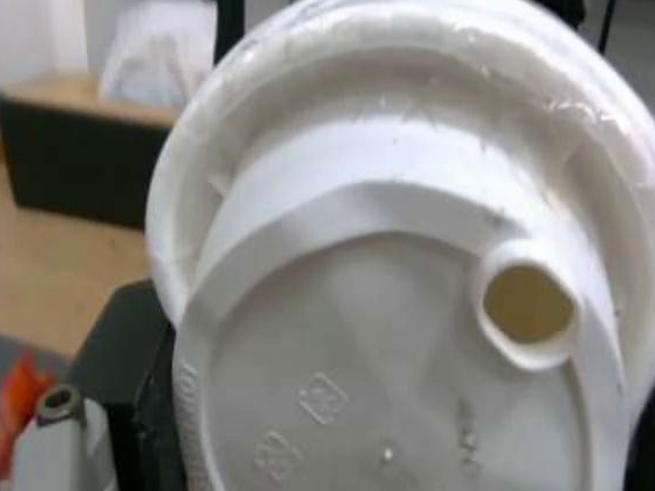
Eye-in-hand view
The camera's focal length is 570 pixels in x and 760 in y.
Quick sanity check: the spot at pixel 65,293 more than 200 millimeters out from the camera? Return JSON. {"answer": true}
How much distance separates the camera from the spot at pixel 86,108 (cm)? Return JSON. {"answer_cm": 46.3}
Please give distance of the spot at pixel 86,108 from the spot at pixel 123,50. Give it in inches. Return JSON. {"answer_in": 2.5}
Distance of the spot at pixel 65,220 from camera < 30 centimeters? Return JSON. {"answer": false}
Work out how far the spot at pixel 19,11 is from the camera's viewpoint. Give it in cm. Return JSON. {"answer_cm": 52.4}
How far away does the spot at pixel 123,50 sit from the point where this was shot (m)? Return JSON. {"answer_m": 0.504}
